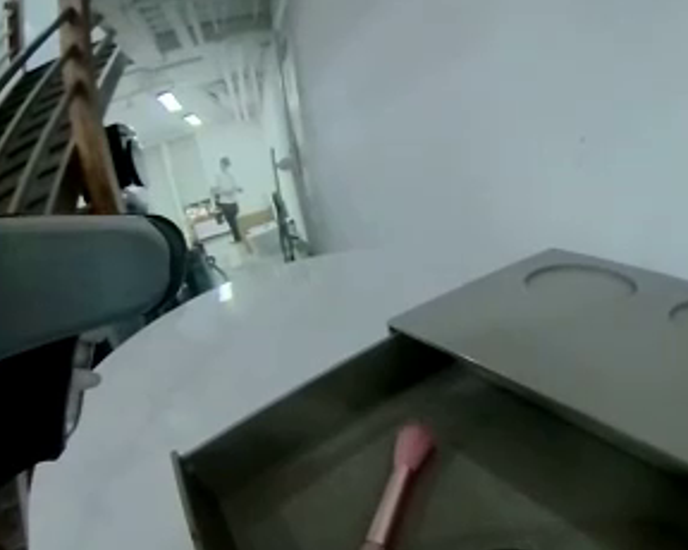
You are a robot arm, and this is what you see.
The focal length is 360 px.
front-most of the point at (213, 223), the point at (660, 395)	The point at (660, 395).
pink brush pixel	(397, 489)
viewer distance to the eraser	Eraser not found.
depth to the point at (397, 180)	1.004m.
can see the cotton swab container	0.
